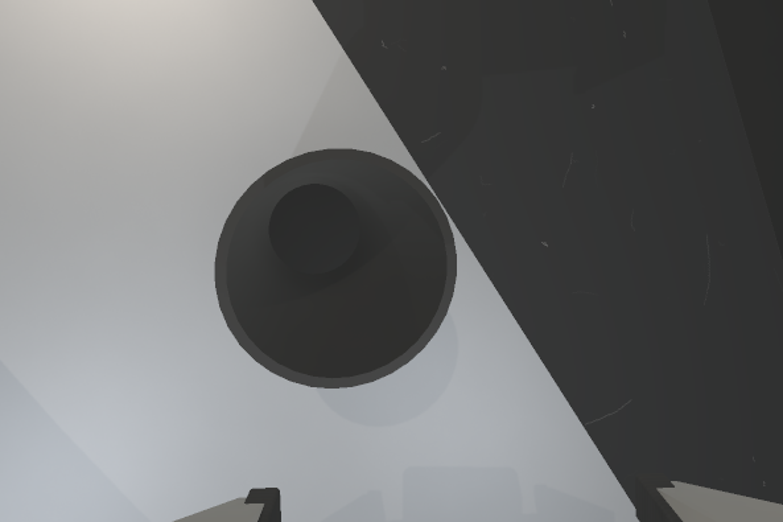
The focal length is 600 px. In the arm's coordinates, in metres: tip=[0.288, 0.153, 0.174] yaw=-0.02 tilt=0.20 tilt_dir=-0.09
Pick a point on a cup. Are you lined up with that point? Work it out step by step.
Cup: at (336, 268)
Going straight down, the gripper lands at: (349, 302)
Gap right in the picture ~ -0.006 m
Gap up in the picture ~ 0.017 m
Picture right, in the arm's axes = (cos(yaw), sin(yaw)) = (cos(-0.02), sin(-0.02)) = (1.000, -0.020)
Picture up, in the arm's axes = (-sin(yaw), cos(yaw)) = (0.020, 1.000)
Move = gap right * picture right + gap up * picture up = -0.006 * (1.000, -0.020) + 0.017 * (0.020, 1.000) = (-0.006, 0.017) m
Goal = tip + move = (0.288, 0.153) + (-0.006, 0.017) = (0.282, 0.170) m
Length of the move = sqrt((-0.006)**2 + 0.017**2) = 0.018 m
Lined up (within 0.02 m)? 0.018 < 0.02, so yes
